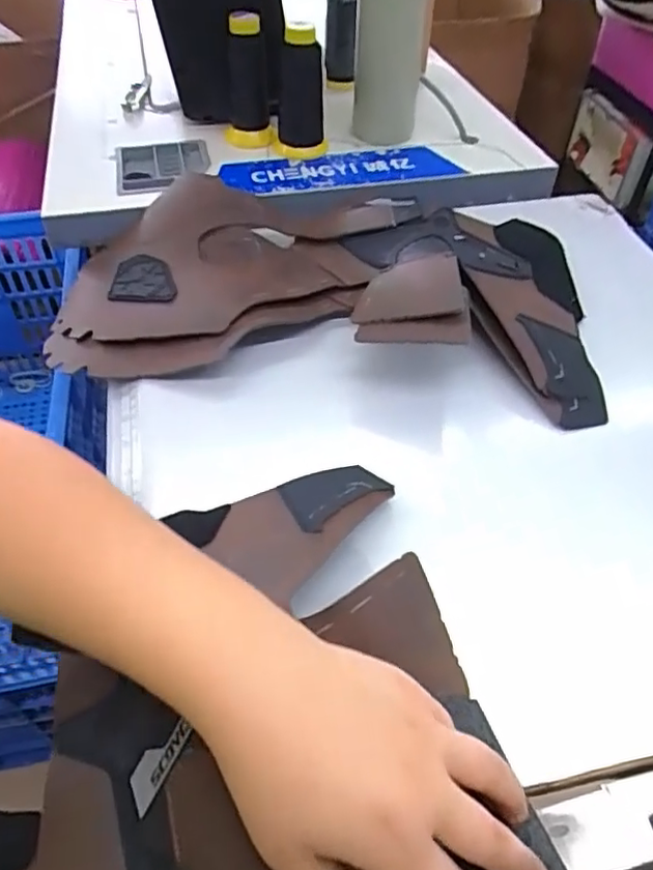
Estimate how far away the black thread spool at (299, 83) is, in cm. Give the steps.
Edges: (302, 23), (301, 159)
Real size ≈ 14.1 cm
Size in the image = √((302 - 301)² + (159 - 23)²) = 136 px
Focal length ≈ 620 px
Depth = focal length × real size / size in the image = 620 × 14.1 / 136 = 64.3 cm
